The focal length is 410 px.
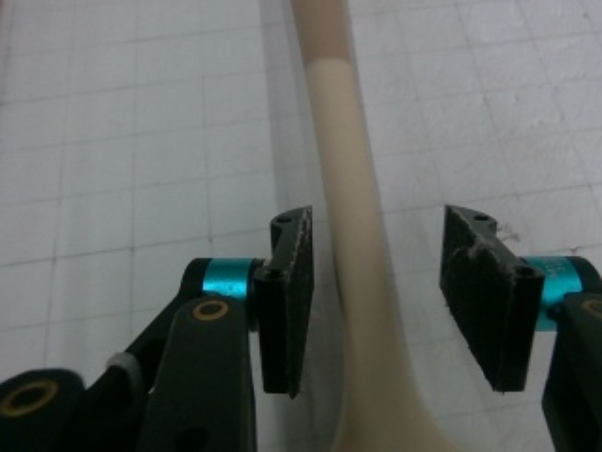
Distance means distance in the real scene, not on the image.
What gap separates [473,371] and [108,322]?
4.07 inches

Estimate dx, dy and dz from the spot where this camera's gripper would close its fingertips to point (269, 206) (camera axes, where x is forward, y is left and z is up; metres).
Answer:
(0.017, 0.028, 0.012)

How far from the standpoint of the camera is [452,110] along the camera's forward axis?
13.4 cm

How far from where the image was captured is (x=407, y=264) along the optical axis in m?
0.115

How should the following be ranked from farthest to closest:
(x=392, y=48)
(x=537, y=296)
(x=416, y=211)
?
1. (x=392, y=48)
2. (x=416, y=211)
3. (x=537, y=296)

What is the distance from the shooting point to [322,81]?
0.457 ft

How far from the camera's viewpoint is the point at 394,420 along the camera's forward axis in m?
0.087

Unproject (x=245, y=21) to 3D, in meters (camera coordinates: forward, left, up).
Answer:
(0.153, 0.020, 0.076)

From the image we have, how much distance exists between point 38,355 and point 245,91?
0.101m

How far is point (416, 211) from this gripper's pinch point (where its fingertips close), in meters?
0.024

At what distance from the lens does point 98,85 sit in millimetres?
149

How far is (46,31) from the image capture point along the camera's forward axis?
0.159m

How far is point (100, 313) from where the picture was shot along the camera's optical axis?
0.122 meters

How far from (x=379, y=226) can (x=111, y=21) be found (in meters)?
0.127

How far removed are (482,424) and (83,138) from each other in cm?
15.0

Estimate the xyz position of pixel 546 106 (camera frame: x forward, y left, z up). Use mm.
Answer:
(132, -84, 41)

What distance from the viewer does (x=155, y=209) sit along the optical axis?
0.131 meters

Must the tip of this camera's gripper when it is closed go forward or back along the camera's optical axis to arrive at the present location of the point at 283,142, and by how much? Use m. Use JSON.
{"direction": "forward", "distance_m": 0.024}

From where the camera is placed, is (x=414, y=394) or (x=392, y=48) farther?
(x=392, y=48)

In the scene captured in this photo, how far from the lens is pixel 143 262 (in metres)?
0.126

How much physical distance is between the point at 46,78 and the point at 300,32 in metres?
0.091

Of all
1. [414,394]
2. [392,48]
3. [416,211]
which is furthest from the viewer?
[392,48]

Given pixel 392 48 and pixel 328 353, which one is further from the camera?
pixel 392 48

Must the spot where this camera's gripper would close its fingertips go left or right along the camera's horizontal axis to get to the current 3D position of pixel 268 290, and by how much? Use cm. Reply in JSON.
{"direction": "left", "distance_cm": 2.4}

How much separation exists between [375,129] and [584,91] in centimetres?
7.5

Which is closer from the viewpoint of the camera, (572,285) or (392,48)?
(572,285)

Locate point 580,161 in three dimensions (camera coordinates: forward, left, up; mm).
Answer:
(125, -91, 21)
